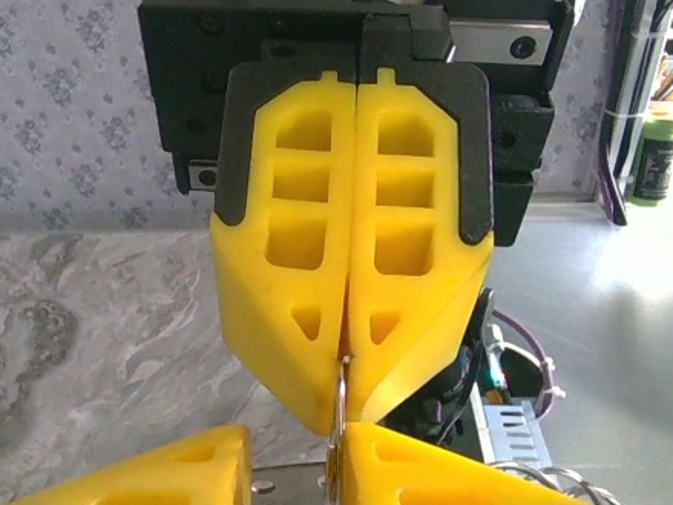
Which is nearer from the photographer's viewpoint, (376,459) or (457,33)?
(376,459)

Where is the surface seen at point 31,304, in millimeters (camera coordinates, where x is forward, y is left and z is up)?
(614, 324, -56)

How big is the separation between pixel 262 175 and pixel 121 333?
20.29 inches

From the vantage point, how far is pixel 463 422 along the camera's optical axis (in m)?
0.49

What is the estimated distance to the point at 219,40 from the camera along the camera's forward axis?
13.5 cm

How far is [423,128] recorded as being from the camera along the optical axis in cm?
11.9

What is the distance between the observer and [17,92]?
0.71 m

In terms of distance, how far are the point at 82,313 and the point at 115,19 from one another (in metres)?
0.34

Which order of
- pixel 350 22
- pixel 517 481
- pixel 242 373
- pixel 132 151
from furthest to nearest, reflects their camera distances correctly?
pixel 132 151, pixel 242 373, pixel 350 22, pixel 517 481

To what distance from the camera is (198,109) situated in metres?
0.15

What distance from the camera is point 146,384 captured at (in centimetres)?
52.5

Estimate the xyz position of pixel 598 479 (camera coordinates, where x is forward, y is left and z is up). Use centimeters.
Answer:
(45.3, -18.8, -16.3)

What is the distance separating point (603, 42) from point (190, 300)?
0.53 metres

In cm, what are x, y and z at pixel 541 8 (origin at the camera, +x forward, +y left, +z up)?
(14.3, -4.8, 5.7)

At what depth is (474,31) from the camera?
5.67 inches

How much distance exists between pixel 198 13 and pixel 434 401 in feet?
1.36

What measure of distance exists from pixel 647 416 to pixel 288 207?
48.4cm

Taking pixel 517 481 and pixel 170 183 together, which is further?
pixel 170 183

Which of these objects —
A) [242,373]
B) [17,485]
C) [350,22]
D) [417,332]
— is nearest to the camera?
[417,332]

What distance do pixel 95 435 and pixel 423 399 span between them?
26.9 centimetres

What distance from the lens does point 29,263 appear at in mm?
678

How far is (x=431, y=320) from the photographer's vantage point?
0.10 meters
